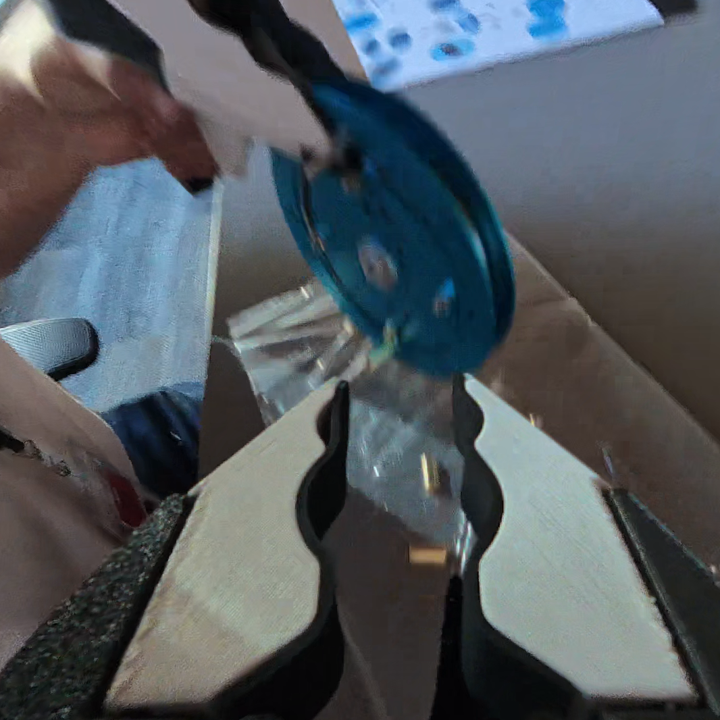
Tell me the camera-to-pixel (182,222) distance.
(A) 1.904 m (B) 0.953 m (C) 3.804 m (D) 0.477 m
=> A
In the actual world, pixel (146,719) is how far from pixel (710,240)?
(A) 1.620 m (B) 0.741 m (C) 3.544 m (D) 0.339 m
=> D
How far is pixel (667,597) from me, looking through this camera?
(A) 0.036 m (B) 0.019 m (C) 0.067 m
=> C
